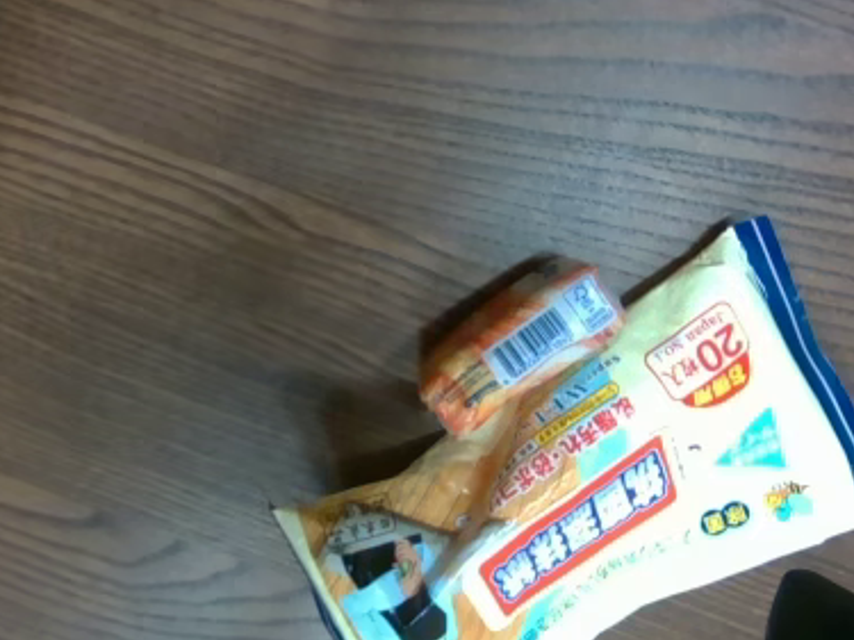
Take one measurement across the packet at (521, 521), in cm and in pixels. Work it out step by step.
Real span ≈ 21.9 cm
Edges: (324, 620), (829, 367)
Apparent span = √((829 − 324)² + (620 − 367)²) = 565 px
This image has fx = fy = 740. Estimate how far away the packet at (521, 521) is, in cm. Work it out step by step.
Distance = focal length × real span ÷ apparent span = 740 × 21.9 ÷ 565 = 28.7 cm
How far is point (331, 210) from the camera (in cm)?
30.1
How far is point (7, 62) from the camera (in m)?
0.299
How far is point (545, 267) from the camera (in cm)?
29.9
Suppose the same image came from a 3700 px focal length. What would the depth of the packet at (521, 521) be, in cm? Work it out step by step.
Distance = focal length × real span ÷ apparent span = 3700 × 21.9 ÷ 565 = 143.4 cm
